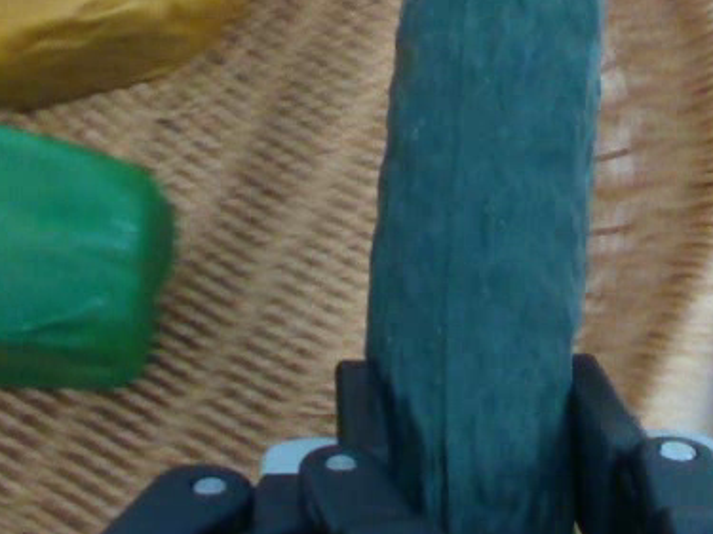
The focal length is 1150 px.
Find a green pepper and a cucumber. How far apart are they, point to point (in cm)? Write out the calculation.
Green pepper: pixel (8, 276), depth ≈ 29.6 cm
Cucumber: pixel (489, 200), depth ≈ 17.0 cm
Difference in the image plane ≈ 10.2 cm
Depth difference = 29.6 − 17.0 = 12.6 cm
Distance = √(difference in the image plane² + depth difference²) = √(10.2² + 12.6²) = 16.2 cm
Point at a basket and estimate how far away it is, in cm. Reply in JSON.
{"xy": [244, 409], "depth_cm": 33.5}
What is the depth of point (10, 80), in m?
0.351
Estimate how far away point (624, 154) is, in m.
0.336
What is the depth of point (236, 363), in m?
0.340
